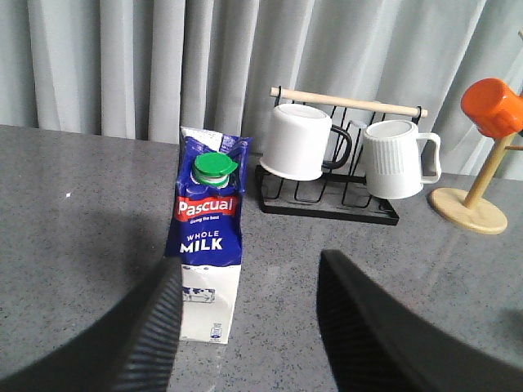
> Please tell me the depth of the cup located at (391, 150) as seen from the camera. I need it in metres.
0.57 m
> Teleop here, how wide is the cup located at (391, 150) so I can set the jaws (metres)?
0.11 m
